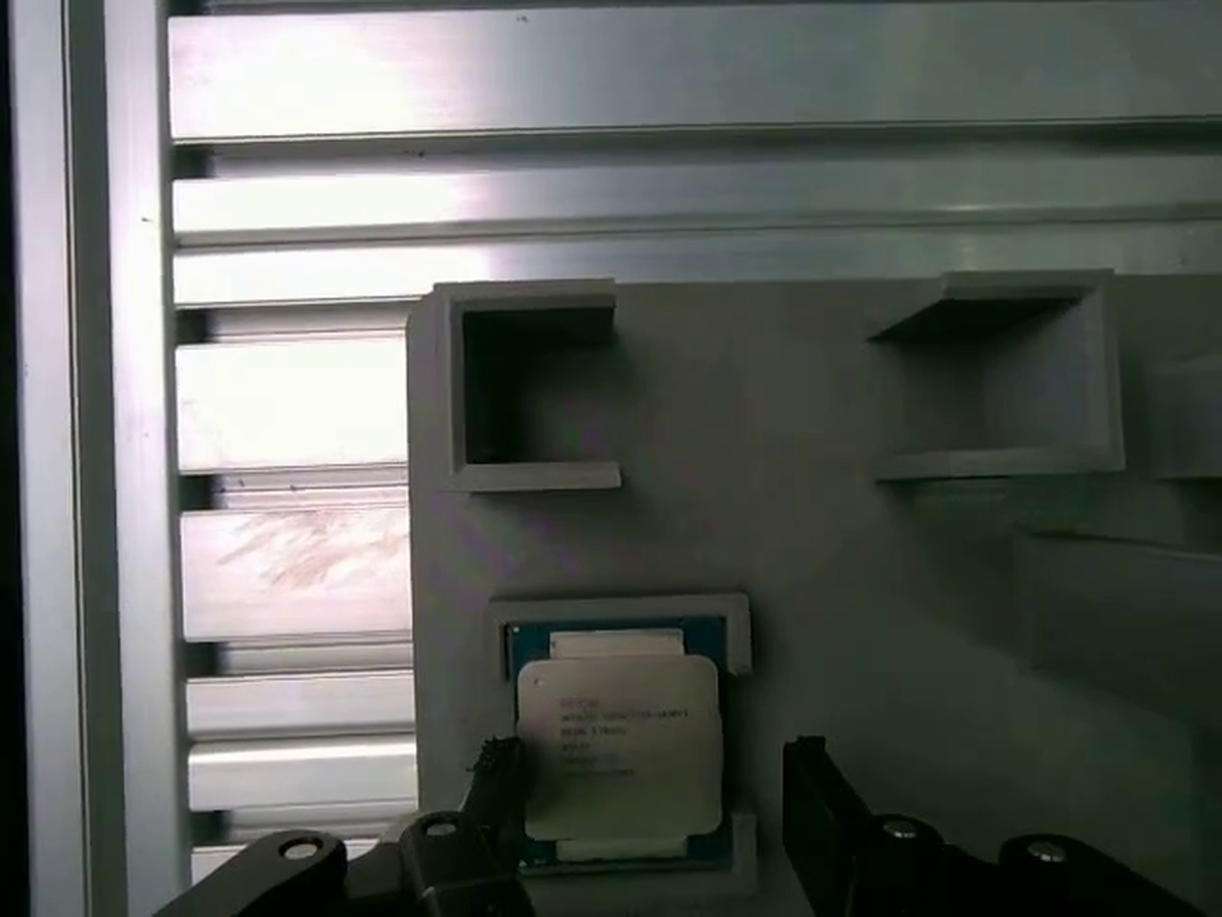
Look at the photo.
(1) Please work out how wide the grey fixture block seen at (1007,363) is.
Solution: The grey fixture block seen at (1007,363) is approximately 4.6cm in width.
